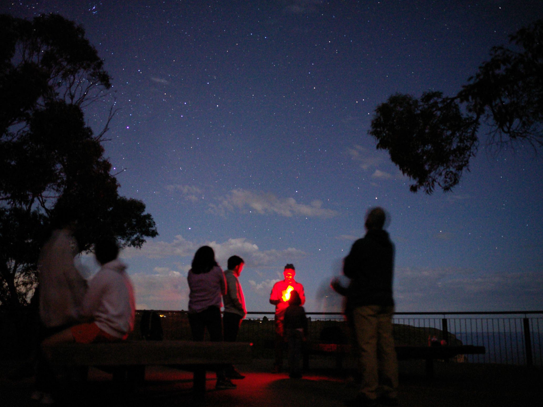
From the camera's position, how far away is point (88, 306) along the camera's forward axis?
394cm

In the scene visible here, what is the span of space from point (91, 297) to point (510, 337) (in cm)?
1030

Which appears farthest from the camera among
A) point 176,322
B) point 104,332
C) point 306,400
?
point 176,322

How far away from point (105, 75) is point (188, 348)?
16.0m

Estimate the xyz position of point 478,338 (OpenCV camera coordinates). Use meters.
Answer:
(4.99, 3.26, 11.42)

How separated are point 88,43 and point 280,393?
15977 millimetres

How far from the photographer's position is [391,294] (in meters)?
4.48

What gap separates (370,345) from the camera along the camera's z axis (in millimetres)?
4305

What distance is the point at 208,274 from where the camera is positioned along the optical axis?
5543 millimetres

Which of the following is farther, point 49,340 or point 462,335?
point 462,335

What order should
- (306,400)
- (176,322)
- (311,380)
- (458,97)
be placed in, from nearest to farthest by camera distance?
(306,400)
(311,380)
(458,97)
(176,322)

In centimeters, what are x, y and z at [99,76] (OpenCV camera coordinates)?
(-639, -472, 1755)

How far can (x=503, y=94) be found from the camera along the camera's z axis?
361 inches

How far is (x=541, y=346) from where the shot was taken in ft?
34.7

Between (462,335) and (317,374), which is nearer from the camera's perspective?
(317,374)

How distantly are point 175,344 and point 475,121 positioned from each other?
858cm

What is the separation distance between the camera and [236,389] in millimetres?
5785

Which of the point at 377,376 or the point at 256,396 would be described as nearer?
the point at 377,376

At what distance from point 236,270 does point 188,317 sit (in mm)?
1206

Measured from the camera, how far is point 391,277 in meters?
4.53

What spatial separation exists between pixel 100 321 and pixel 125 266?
0.51 meters

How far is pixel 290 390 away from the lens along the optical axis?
5.77m

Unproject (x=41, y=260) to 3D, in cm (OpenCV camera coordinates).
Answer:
(-209, 52, 430)
